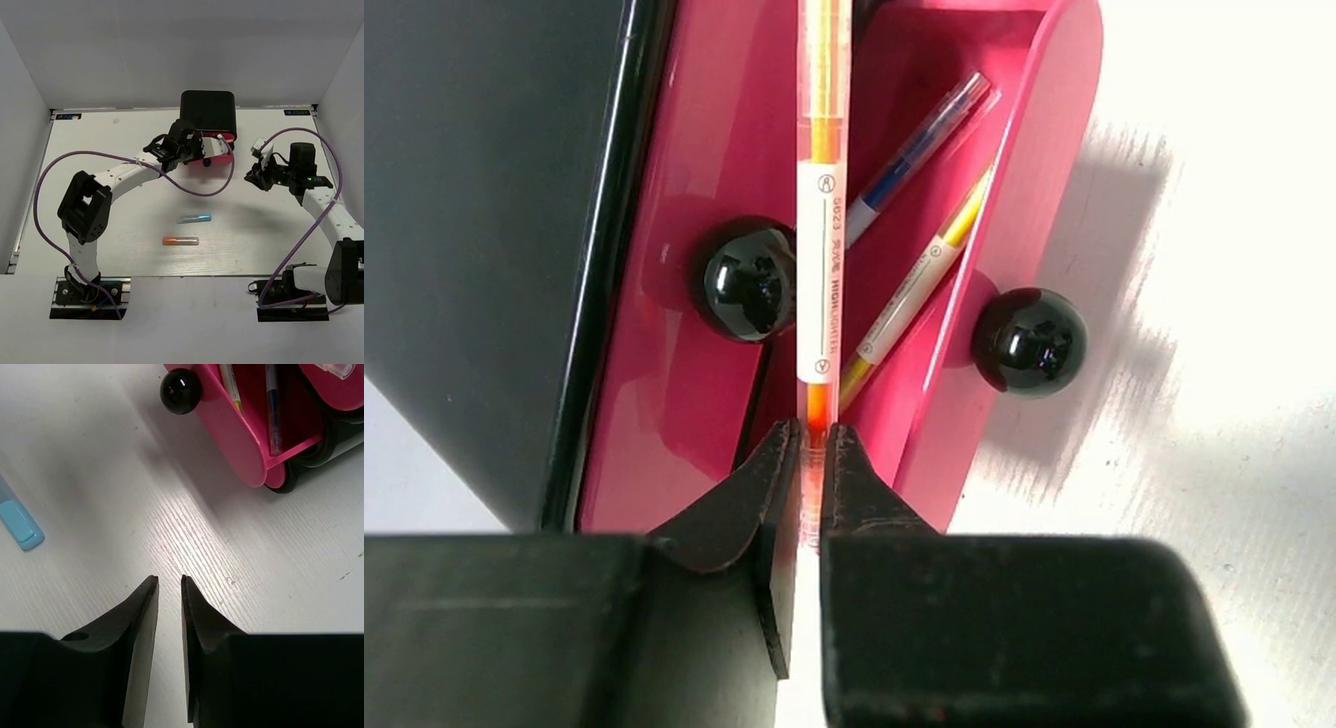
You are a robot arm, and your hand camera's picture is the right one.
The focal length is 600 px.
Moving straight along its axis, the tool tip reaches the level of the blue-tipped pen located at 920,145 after 10 centimetres.
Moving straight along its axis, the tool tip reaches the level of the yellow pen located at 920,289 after 6 centimetres.
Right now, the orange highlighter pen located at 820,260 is 5 centimetres from the gripper tips.
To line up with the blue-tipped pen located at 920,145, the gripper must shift right.
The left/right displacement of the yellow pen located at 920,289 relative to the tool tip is 3 centimetres to the right.
